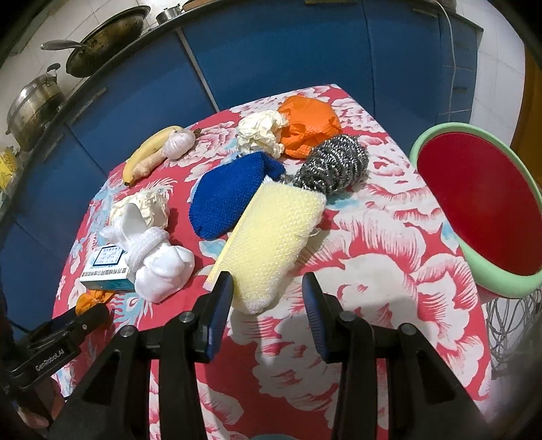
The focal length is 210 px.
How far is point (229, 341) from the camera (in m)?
0.12
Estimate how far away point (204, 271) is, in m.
0.16
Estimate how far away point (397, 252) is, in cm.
12.1
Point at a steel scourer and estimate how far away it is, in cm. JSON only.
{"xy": [333, 162], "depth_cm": 14.0}
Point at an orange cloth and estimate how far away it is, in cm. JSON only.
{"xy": [308, 122], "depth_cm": 17.8}
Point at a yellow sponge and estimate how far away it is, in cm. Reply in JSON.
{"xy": [271, 237], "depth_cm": 12.3}
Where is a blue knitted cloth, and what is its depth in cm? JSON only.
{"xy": [230, 193], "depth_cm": 16.4}
